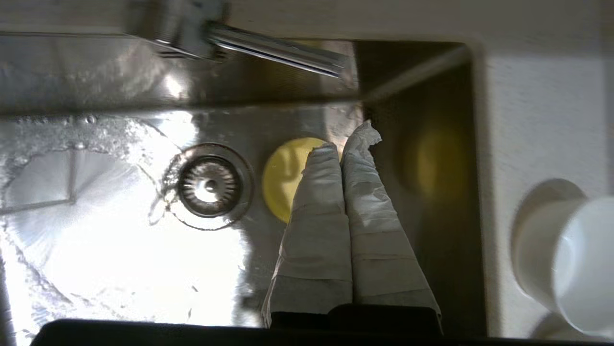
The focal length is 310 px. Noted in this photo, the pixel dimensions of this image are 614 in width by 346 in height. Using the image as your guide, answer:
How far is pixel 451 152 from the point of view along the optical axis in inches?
13.10

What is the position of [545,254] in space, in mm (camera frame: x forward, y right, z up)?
(268, 208, -71)

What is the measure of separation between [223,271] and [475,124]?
361 mm

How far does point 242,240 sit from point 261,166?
10.9 cm

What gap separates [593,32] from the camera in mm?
321

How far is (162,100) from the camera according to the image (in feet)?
1.215

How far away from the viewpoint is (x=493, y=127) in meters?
0.289

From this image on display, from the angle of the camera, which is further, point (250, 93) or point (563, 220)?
point (250, 93)

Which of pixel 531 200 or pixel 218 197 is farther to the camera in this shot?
pixel 218 197

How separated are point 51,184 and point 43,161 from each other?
0.096 ft

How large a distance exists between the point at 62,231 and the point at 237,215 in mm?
213

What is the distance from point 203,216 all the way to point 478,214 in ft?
1.102

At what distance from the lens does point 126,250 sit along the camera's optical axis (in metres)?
0.401

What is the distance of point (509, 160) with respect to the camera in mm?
295

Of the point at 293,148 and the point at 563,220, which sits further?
the point at 293,148

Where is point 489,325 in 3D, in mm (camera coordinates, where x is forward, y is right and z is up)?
(312, 185, -154)

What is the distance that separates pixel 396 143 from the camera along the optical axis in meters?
0.424

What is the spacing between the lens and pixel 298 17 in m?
0.228

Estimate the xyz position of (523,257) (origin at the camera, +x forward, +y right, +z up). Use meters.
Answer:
(0.287, 0.202, -0.078)

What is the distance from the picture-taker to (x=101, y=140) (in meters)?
0.386

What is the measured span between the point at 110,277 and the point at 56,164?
155 mm
